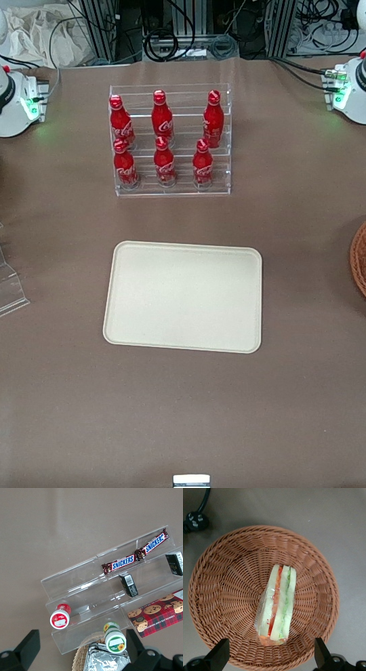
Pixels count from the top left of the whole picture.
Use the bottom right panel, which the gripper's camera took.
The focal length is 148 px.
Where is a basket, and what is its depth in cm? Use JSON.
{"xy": [227, 583], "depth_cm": 32.0}
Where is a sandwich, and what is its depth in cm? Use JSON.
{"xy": [278, 604], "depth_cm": 24.5}
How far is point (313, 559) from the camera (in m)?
0.28
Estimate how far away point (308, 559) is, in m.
0.29
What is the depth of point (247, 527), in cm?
26.6
